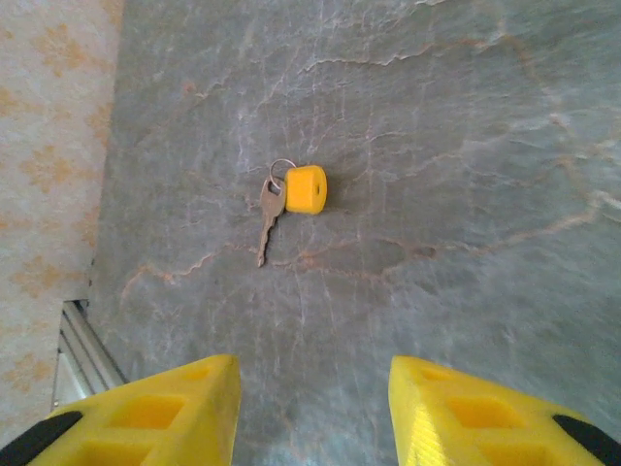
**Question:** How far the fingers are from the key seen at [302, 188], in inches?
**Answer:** Around 4.0in.

